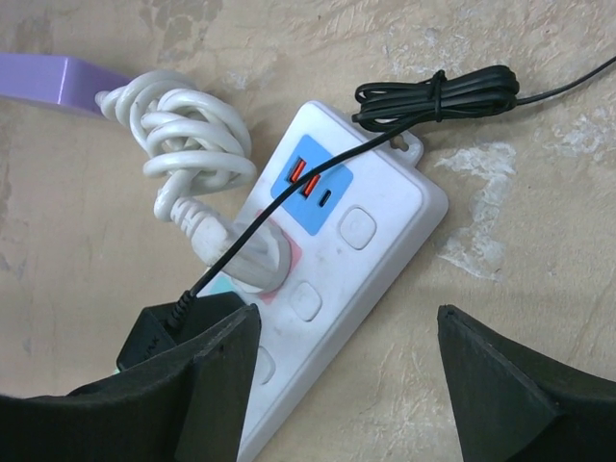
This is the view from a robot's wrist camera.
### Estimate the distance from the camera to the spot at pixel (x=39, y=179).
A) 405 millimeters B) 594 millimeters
A) 405 millimeters

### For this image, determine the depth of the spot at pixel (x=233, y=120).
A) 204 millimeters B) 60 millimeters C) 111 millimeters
A) 204 millimeters

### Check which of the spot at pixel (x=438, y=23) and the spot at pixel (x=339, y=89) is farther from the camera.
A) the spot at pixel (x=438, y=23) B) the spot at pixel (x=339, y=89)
B) the spot at pixel (x=339, y=89)

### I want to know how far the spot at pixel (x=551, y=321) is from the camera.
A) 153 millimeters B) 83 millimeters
A) 153 millimeters

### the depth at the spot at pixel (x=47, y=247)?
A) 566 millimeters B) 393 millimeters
B) 393 millimeters

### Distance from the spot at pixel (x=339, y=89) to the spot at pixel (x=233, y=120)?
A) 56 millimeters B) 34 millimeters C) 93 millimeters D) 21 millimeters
A) 56 millimeters

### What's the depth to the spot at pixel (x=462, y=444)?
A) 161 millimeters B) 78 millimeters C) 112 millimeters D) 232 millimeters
C) 112 millimeters

